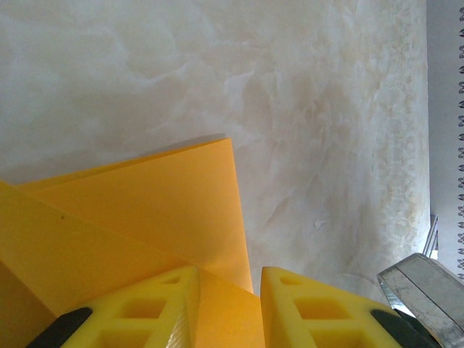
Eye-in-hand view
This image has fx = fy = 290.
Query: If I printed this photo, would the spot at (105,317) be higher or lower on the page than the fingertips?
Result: Lower.
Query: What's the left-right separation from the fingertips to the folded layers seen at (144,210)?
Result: Left by 2.5 centimetres.
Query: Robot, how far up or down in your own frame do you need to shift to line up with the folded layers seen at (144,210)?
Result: Up by 2.6 centimetres.
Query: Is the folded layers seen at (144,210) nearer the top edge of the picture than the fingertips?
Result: Yes.
